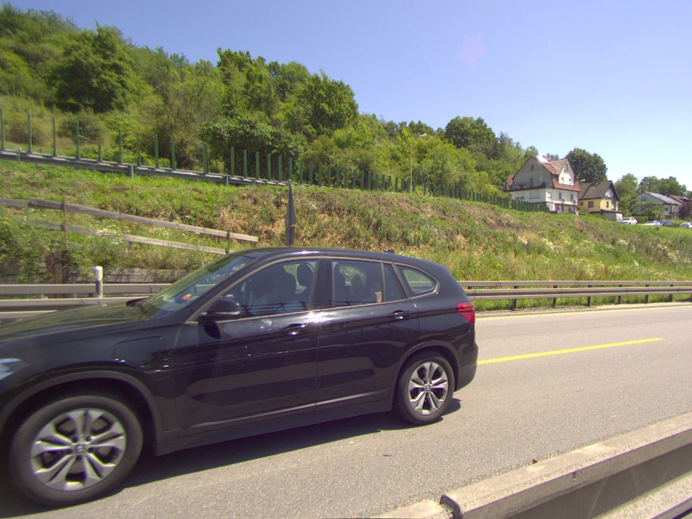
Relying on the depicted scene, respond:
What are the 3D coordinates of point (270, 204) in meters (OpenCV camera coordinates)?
(-3.01, -2.13, 17.51)

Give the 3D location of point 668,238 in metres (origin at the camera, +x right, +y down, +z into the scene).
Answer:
(36.57, -2.33, 46.00)

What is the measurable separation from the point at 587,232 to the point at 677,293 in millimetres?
18254

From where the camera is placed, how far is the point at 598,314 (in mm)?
11968

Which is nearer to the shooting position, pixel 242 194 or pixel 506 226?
pixel 242 194

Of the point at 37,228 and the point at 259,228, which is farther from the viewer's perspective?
the point at 259,228

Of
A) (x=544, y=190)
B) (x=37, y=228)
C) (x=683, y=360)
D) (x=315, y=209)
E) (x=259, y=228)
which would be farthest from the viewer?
(x=544, y=190)

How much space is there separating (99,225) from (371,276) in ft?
32.5

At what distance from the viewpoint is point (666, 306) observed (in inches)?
563

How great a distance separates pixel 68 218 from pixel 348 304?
430 inches

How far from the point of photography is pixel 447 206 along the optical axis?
26.0 meters

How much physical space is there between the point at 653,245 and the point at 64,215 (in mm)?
46055

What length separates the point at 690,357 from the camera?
6675mm

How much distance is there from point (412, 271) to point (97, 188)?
14.1 m

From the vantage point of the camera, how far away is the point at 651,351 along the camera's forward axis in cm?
700

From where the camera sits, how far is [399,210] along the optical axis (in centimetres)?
2246

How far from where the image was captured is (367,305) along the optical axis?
415cm

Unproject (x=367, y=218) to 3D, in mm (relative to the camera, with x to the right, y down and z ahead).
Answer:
(1051, -1841, 20018)

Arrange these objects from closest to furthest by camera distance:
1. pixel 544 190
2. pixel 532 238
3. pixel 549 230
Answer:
pixel 532 238 < pixel 549 230 < pixel 544 190

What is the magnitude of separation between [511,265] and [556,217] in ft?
69.5

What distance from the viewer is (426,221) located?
72.6 feet

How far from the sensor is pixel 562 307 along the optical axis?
13.3m
